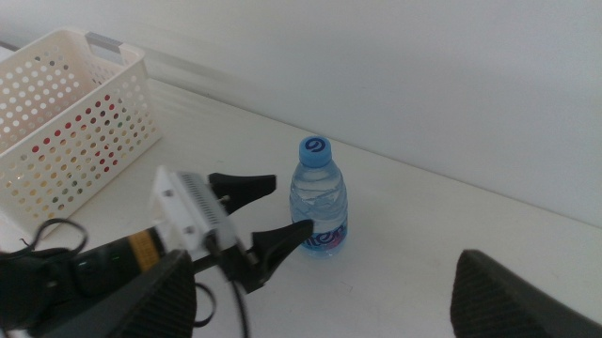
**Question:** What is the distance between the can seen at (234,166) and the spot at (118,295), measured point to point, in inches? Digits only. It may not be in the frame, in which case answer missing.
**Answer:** missing

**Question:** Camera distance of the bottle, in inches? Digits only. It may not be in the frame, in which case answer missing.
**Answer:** 16.9

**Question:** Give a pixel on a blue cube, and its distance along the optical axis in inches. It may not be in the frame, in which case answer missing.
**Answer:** missing

